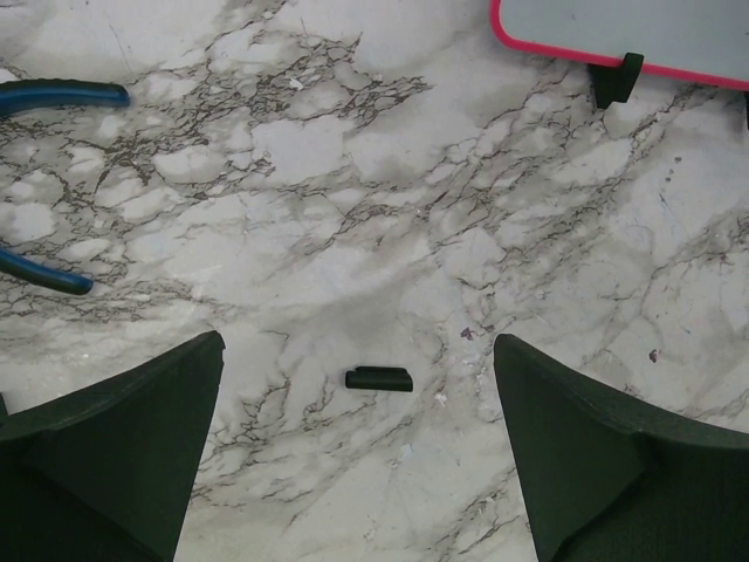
Farther from the gripper's fingertips: the short black open-ended tube or the whiteboard at 691,40?
the whiteboard
Is the black clip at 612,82 more than 200 millimeters distant from the gripper fingertips along a straight line? Write 1 for yes and 0 for no.
1
